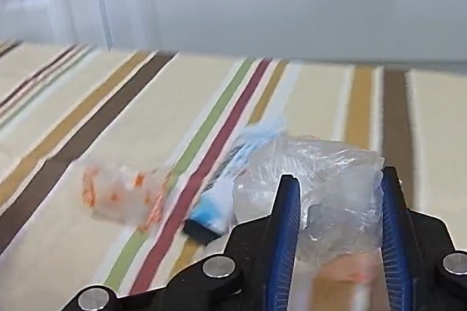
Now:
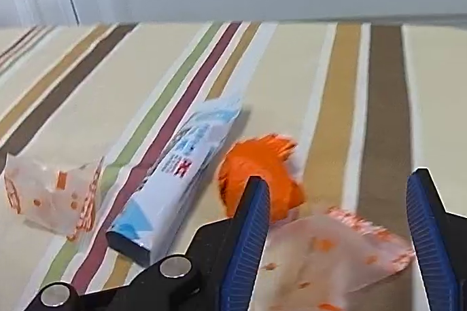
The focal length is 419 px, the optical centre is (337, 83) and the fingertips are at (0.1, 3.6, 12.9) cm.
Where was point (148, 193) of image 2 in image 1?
[217, 192]
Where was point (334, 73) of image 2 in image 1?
[353, 108]
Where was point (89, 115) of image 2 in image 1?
[143, 130]
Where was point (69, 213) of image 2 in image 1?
[141, 208]
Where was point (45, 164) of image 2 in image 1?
[121, 166]
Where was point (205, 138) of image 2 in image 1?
[256, 154]
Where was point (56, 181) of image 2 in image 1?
[134, 180]
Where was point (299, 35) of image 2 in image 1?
[322, 75]
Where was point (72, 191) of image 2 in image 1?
[147, 190]
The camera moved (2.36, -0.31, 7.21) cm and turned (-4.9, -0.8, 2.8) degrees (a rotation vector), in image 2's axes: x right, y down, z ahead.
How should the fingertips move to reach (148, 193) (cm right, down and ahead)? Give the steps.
Same point in image 1: (217, 192)
Lens distortion: too large to triangulate
Depth ~ 18.6 cm
Right of the camera ~ -9.3 cm
Down from the camera ~ 5.4 cm
Offset = (right, down, depth) - fingertips = (-9.3, 5.4, 18.6) - (0.1, 3.6, 12.9) = (-9.4, 1.8, 5.7) cm
Between the fingers? no
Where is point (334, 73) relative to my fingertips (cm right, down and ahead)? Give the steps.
Same point in image 1: (353, 108)
Lens distortion: small
With the camera's turn undone = (353, 108) rotated by (4.9, 0.8, -2.8) degrees = (359, 71)
Parallax in x = 359 - 334 = 25 px
Pixels from centre = 359 - 337 = 22 px
Depth = (focal length * move right - pixels from centre * move ahead) / parallax = (419 * 2.36 - 22 * 7.21) / 25 = (988.84 - 158.62) / 25 = 830.22 / 25 = 33.2 cm
Right of the camera = (x - centre x) * depth / focal length = (334 - 337) * 33.2 / 419 = -0.2 cm
Down from the camera = (y - centre y) * depth / focal length = (73 - 83) * 33.2 / 419 = -0.8 cm
Offset = (right, down, depth) - fingertips = (-0.2, -0.8, 33.2) - (0.1, 3.6, 12.9) = (-0.3, -4.4, 20.3) cm
Between the fingers? no
